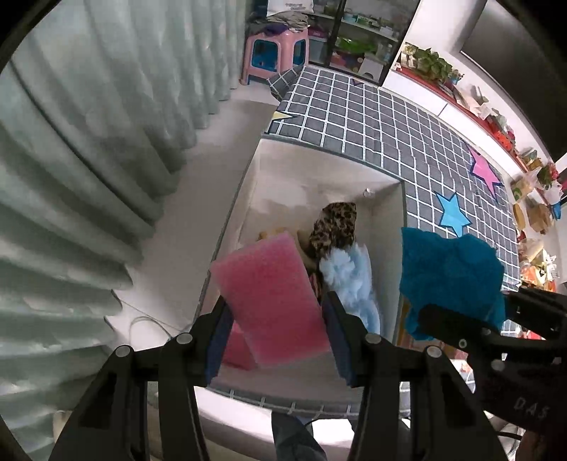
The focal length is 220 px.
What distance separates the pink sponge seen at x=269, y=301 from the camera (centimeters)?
About 10.4 centimeters.
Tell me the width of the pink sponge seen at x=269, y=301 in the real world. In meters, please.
About 0.042 meters.
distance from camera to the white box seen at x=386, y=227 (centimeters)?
About 27.4 centimeters.
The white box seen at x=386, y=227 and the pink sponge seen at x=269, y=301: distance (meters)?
About 0.234 meters.
